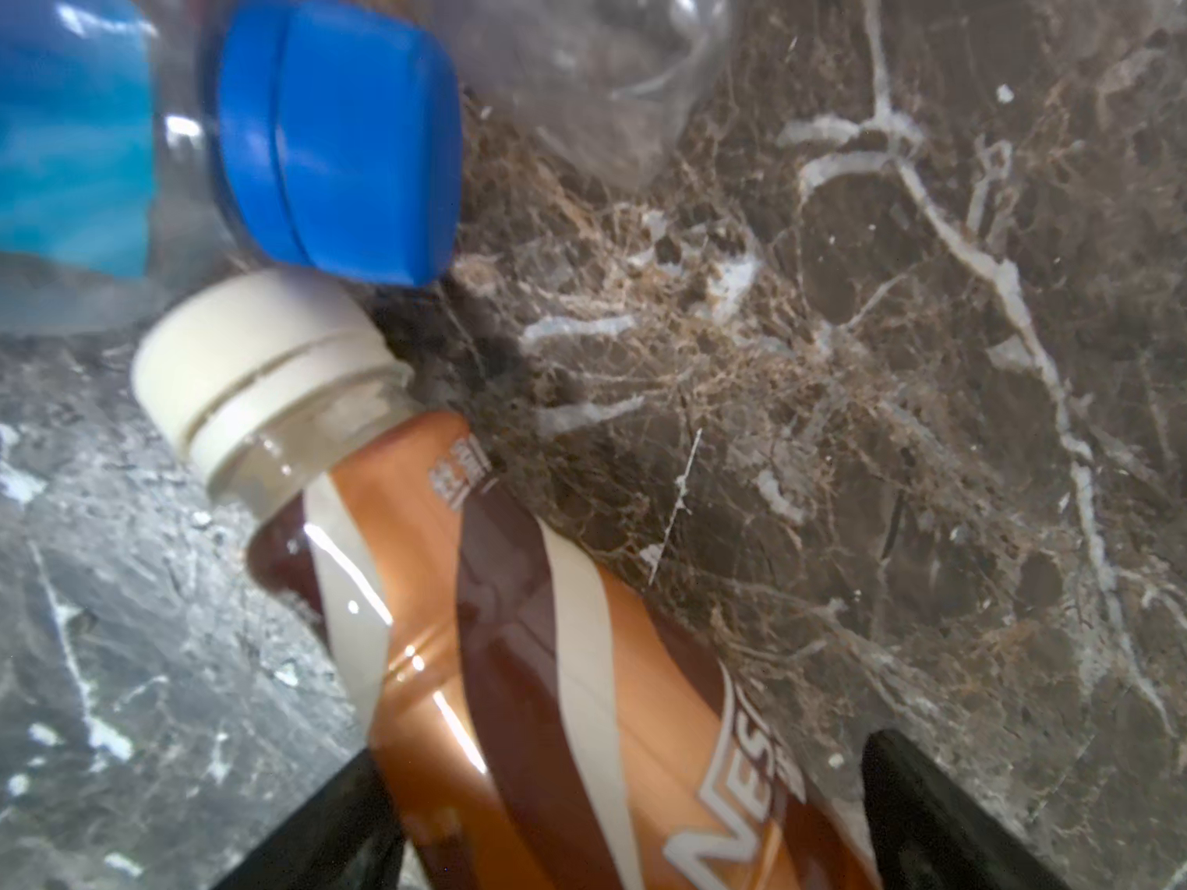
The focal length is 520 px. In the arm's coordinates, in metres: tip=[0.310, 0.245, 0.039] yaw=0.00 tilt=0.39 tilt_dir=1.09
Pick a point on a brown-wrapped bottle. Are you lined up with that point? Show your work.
Brown-wrapped bottle: at (603, 800)
Where the gripper would land: (631, 761)
Offset right in the image: about -0.008 m
Offset up in the image: about 0.014 m (measured in the arm's xy plane; from this camera angle, the point appears below the landing spot)
Image right, in the arm's axes = (cos(yaw), sin(yaw)) = (cos(0.00), sin(0.00)) = (1.000, 0.000)
Image up, in the arm's axes = (-sin(yaw), cos(yaw)) = (0.000, 1.000)
Move = offset right * image right + offset up * image up = -0.008 * (1.000, 0.000) + 0.014 * (0.000, 1.000) = (-0.008, 0.014) m
New position = tip + move = (0.310, 0.245) + (-0.008, 0.014) = (0.302, 0.259) m
Distance to move = sqrt((-0.008)^2 + 0.014^2) = 0.016 m
Lined up (within 0.02 m)? 0.016 < 0.02, so yes
